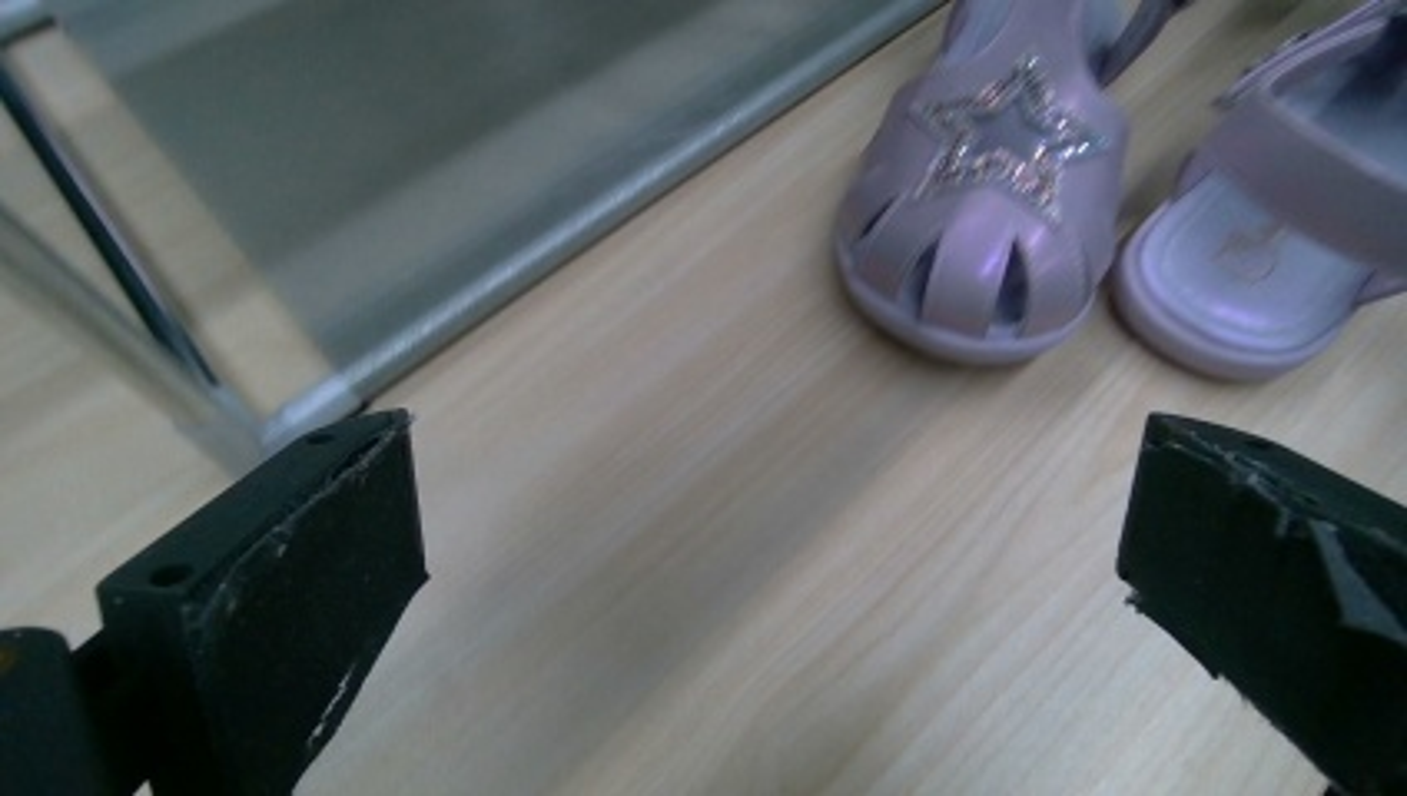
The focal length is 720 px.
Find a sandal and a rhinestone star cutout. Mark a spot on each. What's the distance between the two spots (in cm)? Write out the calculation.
Sandal: at (973, 223), depth ~ 16.8 cm
Rhinestone star cutout: at (1013, 137), depth ~ 17.3 cm
Offset across the image ~ 2.5 cm
Depth offset = 17.3 - 16.8 = 0.5 cm
Total distance = sqrt(offset across the image**2 + depth offset**2) = sqrt(2.5**2 + 0.5**2) = 2.5 cm
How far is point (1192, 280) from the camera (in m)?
0.19
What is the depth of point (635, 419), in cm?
19.2
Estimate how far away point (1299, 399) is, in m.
0.19
